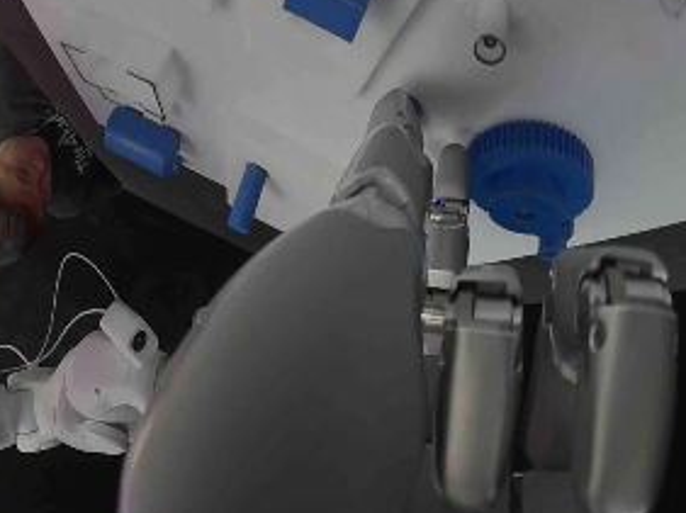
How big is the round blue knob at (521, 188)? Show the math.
True size ≈ 4.5 cm
Edge pixels: (497, 224), (564, 129)
Apparent size = √((564 - 497)² + (224 - 129)²) = 116 px
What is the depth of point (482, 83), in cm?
10.8
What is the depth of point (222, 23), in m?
0.128
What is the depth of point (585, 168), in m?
0.106
